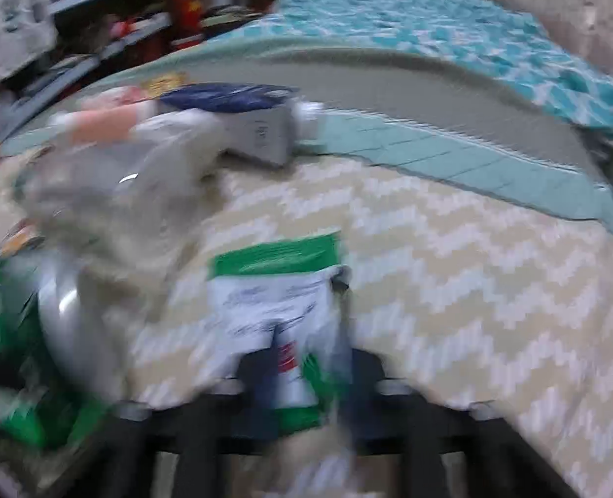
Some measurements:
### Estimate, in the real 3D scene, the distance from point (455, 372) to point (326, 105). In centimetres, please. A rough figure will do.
26 cm.

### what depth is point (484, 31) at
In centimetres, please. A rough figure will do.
83 cm.

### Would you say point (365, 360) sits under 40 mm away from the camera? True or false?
False.

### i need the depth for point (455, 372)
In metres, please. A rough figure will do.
0.11 m.

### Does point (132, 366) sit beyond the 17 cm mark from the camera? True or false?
False.

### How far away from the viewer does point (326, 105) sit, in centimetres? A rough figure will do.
28 cm.

